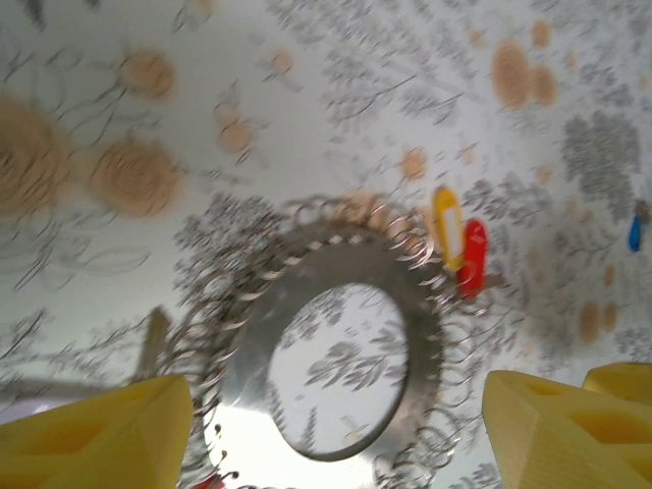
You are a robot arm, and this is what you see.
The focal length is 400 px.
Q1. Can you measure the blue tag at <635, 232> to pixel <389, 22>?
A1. That's roughly 34.4 cm.

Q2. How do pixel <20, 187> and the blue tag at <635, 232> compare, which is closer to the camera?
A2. Pixel <20, 187>, by the look of it.

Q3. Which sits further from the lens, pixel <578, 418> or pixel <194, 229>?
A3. Pixel <194, 229>, I'd say.

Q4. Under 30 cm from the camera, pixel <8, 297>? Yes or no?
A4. yes

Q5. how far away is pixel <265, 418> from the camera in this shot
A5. Maybe 17.5 cm.

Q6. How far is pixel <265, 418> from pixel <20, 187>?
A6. I get 12.8 cm.

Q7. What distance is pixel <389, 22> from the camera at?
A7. 21.3 cm, roughly.

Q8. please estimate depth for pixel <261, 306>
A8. I'd say 17.3 cm.

